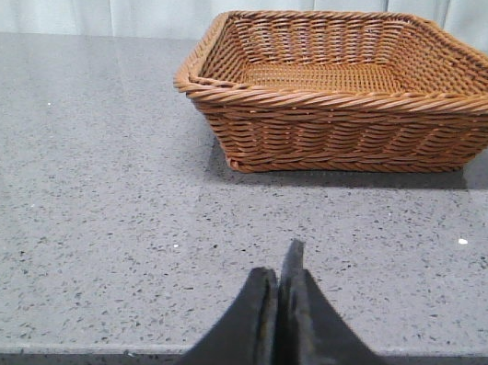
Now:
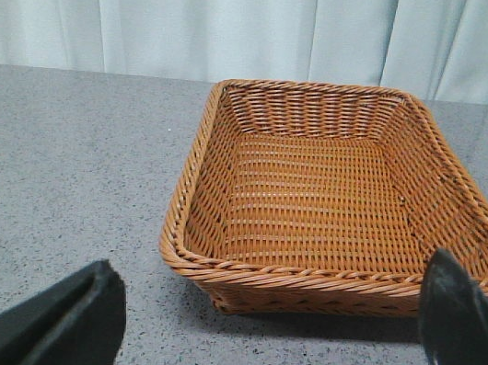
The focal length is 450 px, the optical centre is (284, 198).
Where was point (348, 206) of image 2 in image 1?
hidden
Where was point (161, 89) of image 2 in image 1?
[168, 45]
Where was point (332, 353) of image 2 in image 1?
[354, 195]
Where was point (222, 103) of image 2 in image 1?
[228, 28]
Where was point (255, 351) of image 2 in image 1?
[275, 195]
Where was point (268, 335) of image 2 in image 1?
[287, 185]
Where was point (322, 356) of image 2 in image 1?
[344, 197]
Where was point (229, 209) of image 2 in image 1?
hidden
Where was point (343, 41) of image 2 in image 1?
out of view
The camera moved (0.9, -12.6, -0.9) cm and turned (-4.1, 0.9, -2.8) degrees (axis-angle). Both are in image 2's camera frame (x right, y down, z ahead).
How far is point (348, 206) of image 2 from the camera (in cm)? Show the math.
Same point in image 1: hidden, so can't triangulate
Estimated depth ≈ 43.6 cm
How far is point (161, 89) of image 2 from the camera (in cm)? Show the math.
Same point in image 1: (168, 45)
Lens distortion: small
Without the rotation = (168, 45) rotated by (4.1, -0.9, 2.8) degrees = (166, 1)
Shift in y = 1 − 89 = -88 px
Pixels from centre = 1 − 198 = -197 px
Depth = (focal length × move down − pixels from centre × move ahead) ÷ shift = (450 × (-12.6) − (-197) × (-0.9)) ÷ (-88) = (-5670 − 177.3) ÷ (-88) = -5847.3 ÷ (-88) = 66.4 cm
